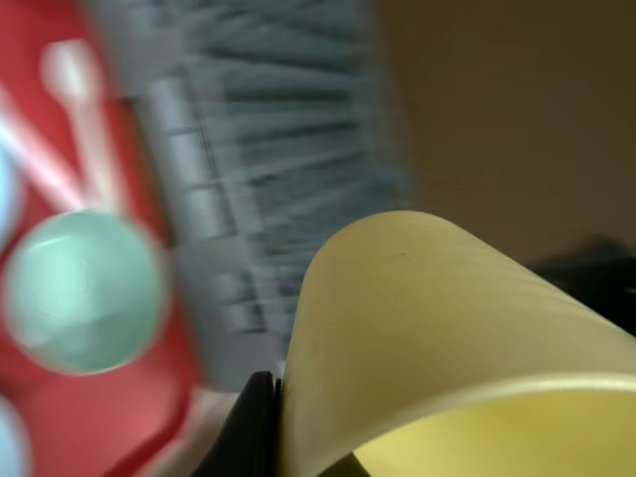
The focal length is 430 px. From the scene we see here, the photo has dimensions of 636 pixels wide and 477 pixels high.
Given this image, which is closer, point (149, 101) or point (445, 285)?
point (445, 285)

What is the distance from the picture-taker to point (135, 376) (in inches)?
13.87

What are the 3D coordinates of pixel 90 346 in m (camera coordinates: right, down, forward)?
(-0.173, 0.082, 0.312)

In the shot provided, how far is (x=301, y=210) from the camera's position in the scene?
1.745 feet

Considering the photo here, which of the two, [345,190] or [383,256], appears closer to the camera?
[383,256]

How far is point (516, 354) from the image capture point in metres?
0.057

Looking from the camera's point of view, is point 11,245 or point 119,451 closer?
point 11,245

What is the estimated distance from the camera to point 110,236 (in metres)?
0.337

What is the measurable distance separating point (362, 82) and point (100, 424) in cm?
62.2

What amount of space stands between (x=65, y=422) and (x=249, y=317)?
17.0 centimetres

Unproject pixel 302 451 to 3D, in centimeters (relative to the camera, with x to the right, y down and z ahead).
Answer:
(-0.2, 3.0, 6.1)

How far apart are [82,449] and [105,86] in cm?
29.6

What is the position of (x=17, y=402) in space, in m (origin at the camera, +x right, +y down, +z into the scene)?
(-0.205, 0.112, 0.275)

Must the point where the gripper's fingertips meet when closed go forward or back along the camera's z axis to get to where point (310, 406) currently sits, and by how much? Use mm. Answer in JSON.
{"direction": "back", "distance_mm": 27}

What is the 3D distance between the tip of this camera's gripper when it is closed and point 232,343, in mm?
342

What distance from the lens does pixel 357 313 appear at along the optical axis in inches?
3.16

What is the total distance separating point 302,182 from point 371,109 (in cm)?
27.1

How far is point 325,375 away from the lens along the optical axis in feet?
0.232

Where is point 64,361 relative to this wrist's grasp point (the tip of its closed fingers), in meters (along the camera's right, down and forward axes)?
(-0.176, 0.055, 0.202)

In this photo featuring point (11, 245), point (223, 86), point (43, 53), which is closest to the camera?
point (11, 245)

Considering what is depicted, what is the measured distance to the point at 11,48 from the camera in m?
0.298

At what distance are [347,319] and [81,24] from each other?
0.391 meters

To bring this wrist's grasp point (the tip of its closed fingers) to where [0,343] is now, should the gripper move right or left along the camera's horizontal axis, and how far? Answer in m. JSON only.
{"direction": "left", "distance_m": 0.205}

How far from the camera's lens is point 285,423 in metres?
0.070

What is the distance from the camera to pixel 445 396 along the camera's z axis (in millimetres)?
54

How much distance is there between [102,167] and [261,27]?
0.276 meters

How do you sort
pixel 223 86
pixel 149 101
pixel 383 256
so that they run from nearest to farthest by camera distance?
pixel 383 256 → pixel 149 101 → pixel 223 86
